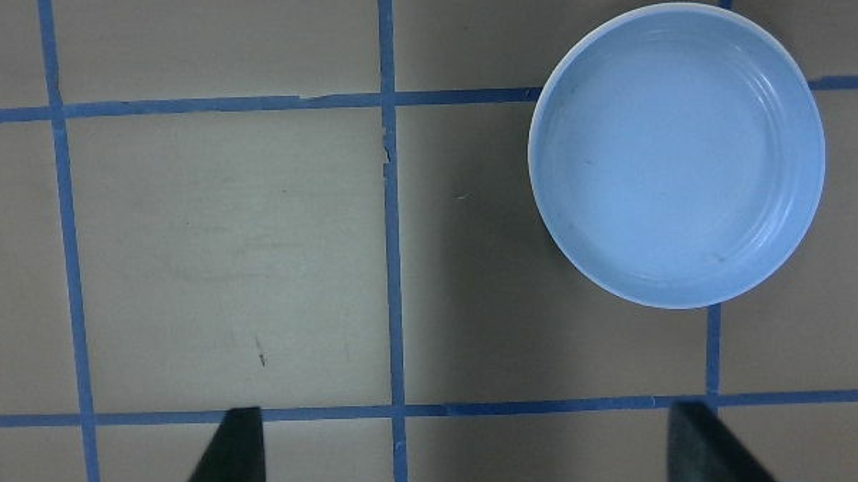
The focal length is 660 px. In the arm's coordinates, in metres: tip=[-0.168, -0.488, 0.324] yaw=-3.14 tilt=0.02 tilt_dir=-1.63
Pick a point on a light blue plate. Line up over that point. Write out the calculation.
Light blue plate: pixel (678, 149)
Spot straight below the gripper: (429, 219)
Gap right in the image ≈ 0.177 m
Gap up in the image ≈ 0.049 m
Image right, in the arm's axes = (cos(yaw), sin(yaw)) = (cos(-3.14), sin(-3.14)) = (-1.000, -0.002)
Image up, in the arm's axes = (-sin(yaw), cos(yaw)) = (0.002, -1.000)
Move = gap right × image right + gap up × image up = 0.177 × (-1.000, -0.002) + 0.049 × (0.002, -1.000) = (-0.177, -0.049) m
Goal = tip + move = (-0.168, -0.488) + (-0.177, -0.049) = (-0.345, -0.537) m
Distance to move = √((-0.177)² + (-0.049)²) = 0.184 m
Lined up before moving (within 0.02 m)? 0.184 ≥ 0.02, so no
